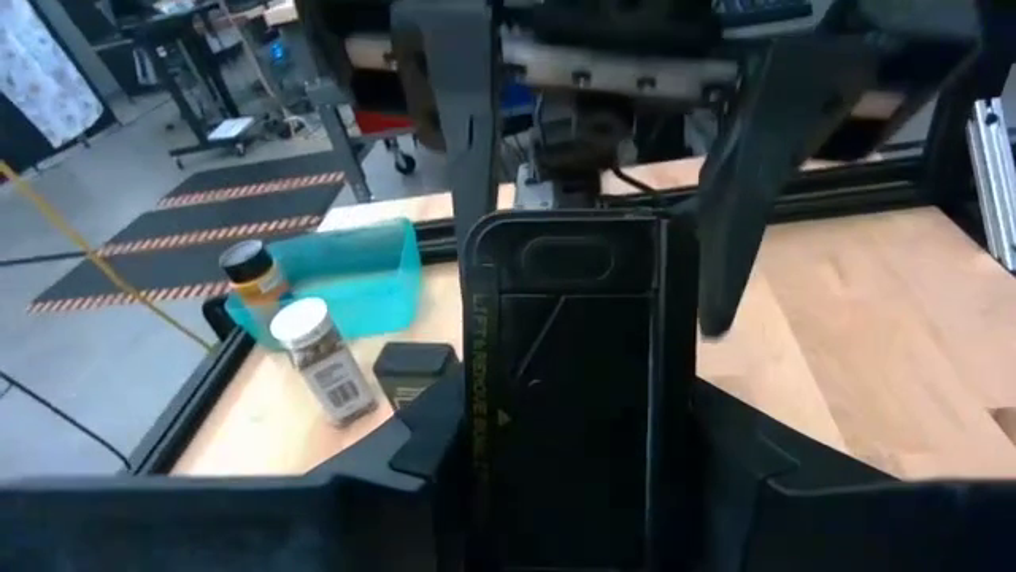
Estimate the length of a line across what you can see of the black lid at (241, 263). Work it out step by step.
Actual size: about 4.3 cm
Opposite edges: (225, 274), (266, 249)
Size in the image = sqrt((266 - 225)^2 + (274 - 249)^2) = 48 px
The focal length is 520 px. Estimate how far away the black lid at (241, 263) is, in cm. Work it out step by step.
Depth = focal length * actual size / size in the image = 520 * 4.3 / 48 = 46.6 cm
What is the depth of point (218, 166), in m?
3.714
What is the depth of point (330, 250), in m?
0.600
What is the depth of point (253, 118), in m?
3.964
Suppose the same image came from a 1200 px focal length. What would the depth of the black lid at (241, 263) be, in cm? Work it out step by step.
Depth = focal length * actual size / size in the image = 1200 * 4.3 / 48 = 107.5 cm
